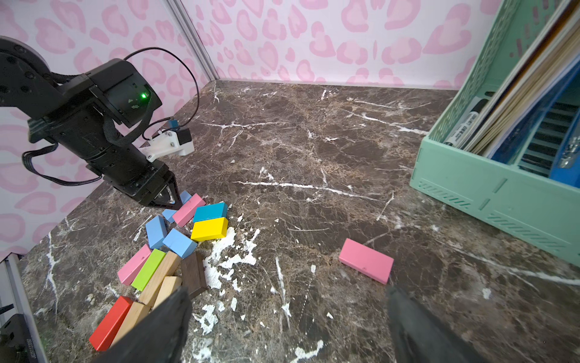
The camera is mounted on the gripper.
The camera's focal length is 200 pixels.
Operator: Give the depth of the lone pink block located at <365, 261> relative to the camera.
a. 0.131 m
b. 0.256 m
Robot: b
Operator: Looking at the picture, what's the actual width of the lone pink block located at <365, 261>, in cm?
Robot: 3.1 cm
